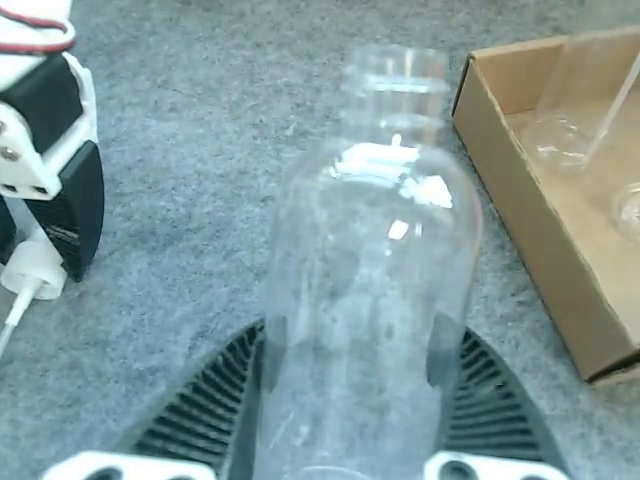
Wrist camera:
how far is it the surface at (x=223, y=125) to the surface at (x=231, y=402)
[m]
0.175
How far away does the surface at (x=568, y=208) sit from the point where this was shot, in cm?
21.5
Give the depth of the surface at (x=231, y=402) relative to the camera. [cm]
11.7
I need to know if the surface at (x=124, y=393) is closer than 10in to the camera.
Yep.
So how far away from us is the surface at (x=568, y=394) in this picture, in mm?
171
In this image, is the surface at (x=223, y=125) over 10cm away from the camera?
Yep.
